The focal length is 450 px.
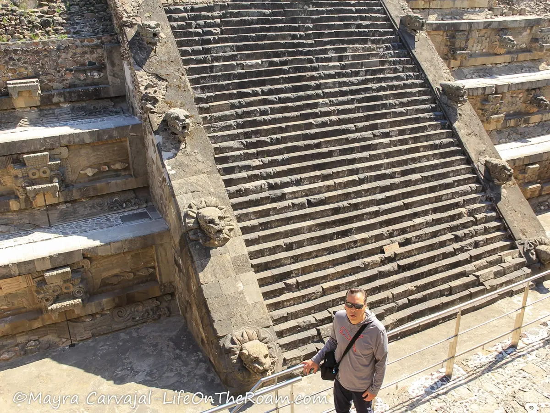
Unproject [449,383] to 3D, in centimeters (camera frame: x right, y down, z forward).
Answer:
(258, 261, 670)

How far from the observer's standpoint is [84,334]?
28.8 feet

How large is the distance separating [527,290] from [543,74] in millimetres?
12424

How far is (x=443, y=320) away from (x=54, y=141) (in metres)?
8.42

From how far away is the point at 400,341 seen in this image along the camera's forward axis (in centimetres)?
818

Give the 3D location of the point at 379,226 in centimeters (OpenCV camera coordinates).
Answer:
(217, 42, 945)

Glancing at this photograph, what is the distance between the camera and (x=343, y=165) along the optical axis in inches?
395

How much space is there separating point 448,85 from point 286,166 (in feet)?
17.4

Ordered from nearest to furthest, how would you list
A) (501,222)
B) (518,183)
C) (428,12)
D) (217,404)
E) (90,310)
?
1. (217,404)
2. (90,310)
3. (501,222)
4. (518,183)
5. (428,12)

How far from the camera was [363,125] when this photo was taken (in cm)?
1073

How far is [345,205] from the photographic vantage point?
937 centimetres

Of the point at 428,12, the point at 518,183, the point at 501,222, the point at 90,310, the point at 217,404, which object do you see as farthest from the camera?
the point at 428,12

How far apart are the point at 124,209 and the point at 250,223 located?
3353 mm

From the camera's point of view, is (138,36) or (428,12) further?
(428,12)

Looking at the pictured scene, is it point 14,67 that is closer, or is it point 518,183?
point 14,67

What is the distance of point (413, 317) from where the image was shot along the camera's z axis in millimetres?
8586

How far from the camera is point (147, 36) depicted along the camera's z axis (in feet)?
31.7

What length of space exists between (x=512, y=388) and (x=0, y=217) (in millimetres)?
9750

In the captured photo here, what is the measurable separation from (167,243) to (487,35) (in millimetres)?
13167

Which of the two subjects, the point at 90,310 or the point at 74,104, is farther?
the point at 74,104

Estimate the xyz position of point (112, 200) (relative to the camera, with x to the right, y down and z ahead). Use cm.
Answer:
(-363, -13, 1016)

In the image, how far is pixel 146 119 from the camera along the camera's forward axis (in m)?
8.96

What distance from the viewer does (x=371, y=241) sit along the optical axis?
362 inches
